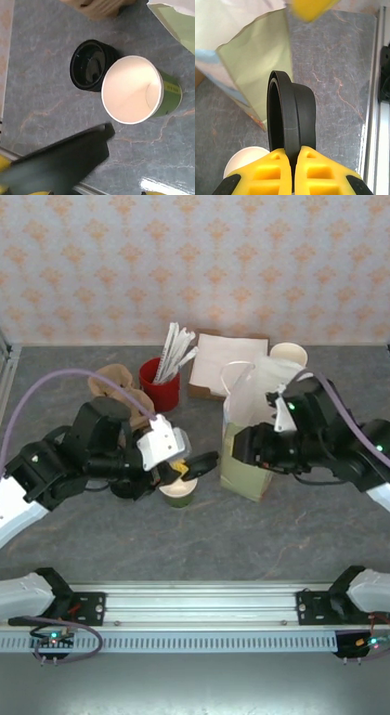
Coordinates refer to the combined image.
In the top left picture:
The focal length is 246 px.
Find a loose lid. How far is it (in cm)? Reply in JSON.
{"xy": [90, 64], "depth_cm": 44.8}
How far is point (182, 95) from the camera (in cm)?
38.1
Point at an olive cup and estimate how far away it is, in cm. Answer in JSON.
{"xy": [135, 90], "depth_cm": 39.3}
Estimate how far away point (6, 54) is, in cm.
78.6
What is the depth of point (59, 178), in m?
0.139
